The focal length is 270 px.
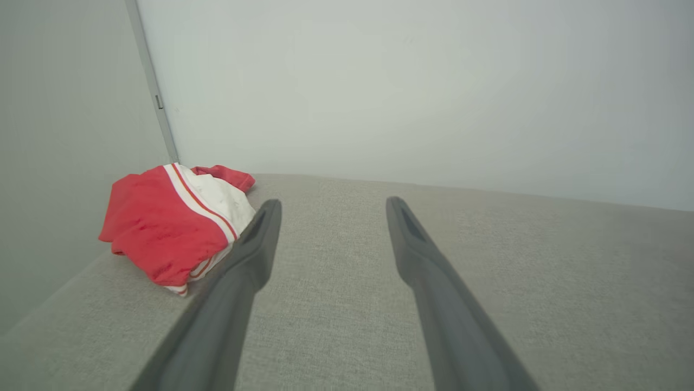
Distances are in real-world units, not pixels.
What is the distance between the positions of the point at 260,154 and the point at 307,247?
49.7 centimetres

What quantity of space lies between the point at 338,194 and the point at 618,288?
0.37 m

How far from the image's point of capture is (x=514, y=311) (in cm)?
24.5

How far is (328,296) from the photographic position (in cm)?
26.3

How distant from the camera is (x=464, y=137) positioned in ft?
2.07

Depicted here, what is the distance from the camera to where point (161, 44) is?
65.8cm

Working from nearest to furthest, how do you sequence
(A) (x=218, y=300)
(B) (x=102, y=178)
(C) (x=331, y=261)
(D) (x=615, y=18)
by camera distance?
1. (A) (x=218, y=300)
2. (C) (x=331, y=261)
3. (D) (x=615, y=18)
4. (B) (x=102, y=178)

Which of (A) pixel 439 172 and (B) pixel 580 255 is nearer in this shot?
(B) pixel 580 255

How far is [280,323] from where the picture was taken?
0.24 m

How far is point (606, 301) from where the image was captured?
0.830 ft

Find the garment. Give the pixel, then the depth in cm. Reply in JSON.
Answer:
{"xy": [163, 228], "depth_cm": 27.2}

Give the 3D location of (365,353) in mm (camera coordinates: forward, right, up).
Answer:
(216, 18, -137)

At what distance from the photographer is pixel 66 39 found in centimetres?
48.0

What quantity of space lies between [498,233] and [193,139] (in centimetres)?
80.1

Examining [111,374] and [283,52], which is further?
[283,52]

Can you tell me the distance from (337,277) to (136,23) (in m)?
0.78

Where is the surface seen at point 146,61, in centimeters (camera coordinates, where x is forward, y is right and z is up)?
(66.2, -50.6, 32.4)

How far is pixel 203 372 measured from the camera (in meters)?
0.05
